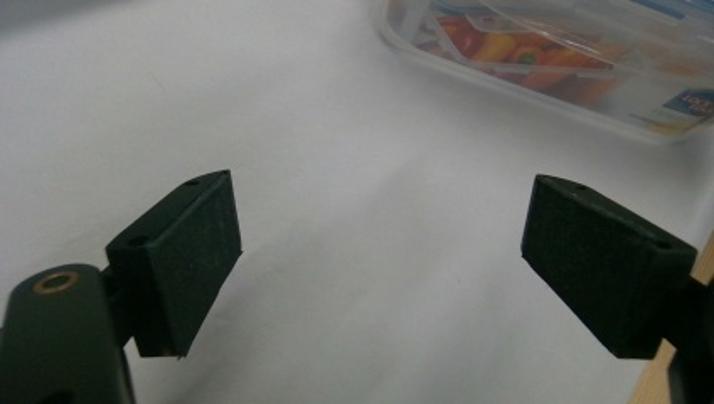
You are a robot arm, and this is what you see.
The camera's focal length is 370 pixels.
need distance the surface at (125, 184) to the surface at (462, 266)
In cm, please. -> 12.7 cm
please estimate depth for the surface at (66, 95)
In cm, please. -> 13.5 cm
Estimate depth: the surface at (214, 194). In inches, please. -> 3.4 in
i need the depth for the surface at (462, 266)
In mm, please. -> 143 mm
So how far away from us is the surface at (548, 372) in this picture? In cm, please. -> 13.3 cm
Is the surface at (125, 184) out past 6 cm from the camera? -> yes
